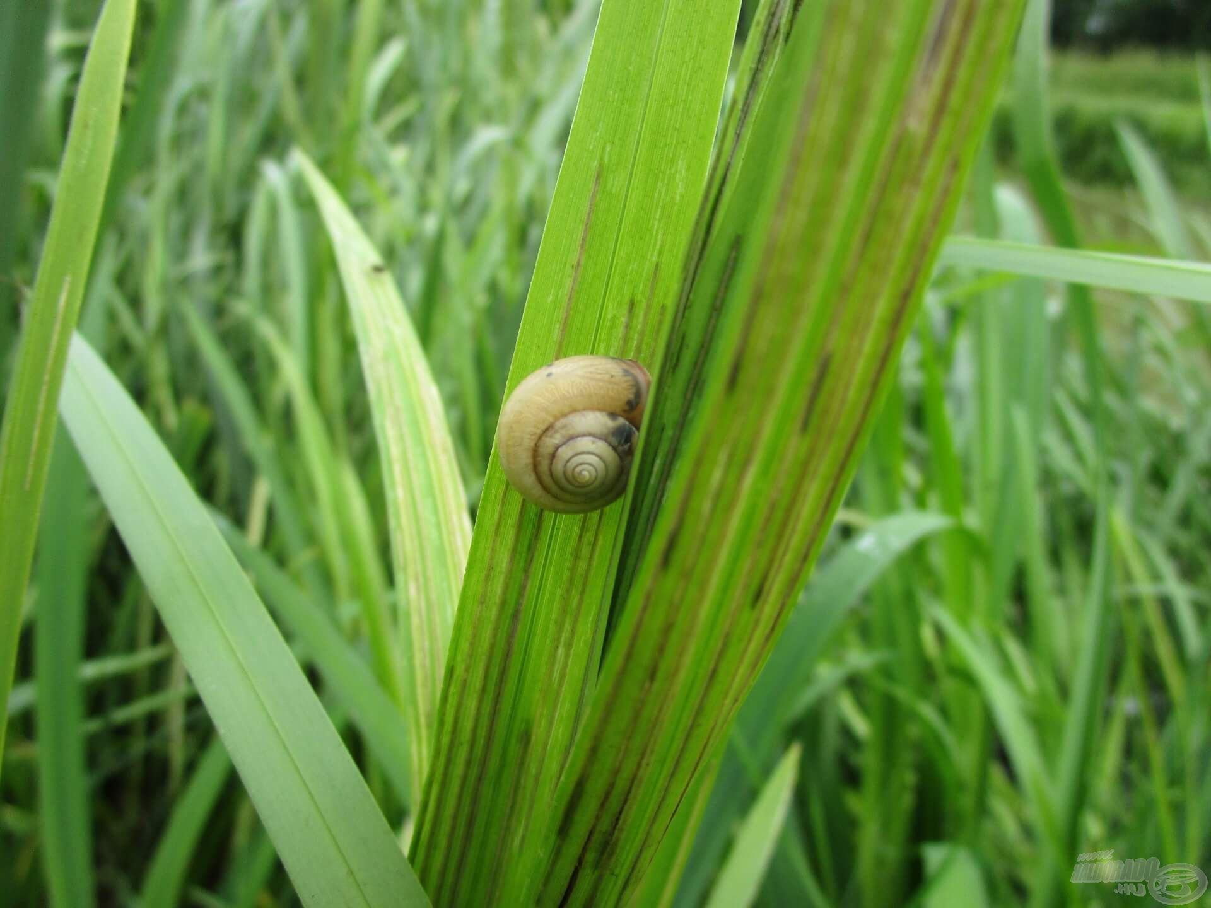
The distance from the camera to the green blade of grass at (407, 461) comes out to 5.2 inches.
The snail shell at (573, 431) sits 4.4 inches from the camera.
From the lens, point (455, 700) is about 4.1 inches away.
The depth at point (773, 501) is 3.0 inches.
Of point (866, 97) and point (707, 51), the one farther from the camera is point (707, 51).
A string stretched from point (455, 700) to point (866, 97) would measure 2.8 inches.
